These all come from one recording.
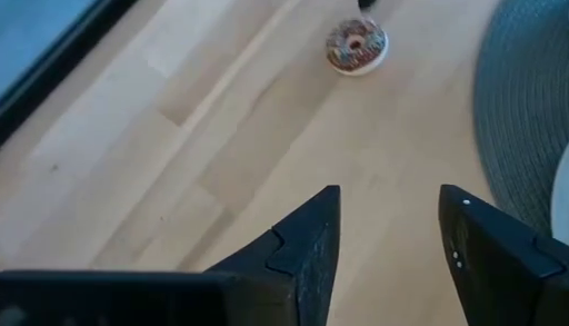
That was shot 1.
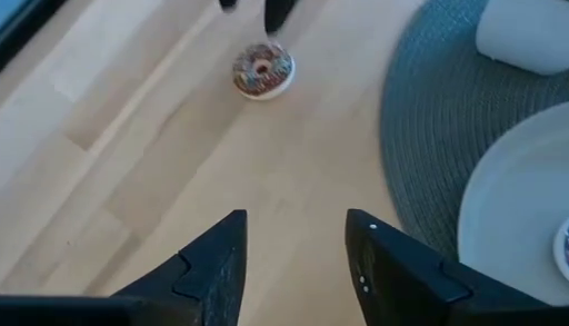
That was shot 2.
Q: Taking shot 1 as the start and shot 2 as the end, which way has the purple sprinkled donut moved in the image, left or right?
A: left
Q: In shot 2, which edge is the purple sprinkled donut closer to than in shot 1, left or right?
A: left
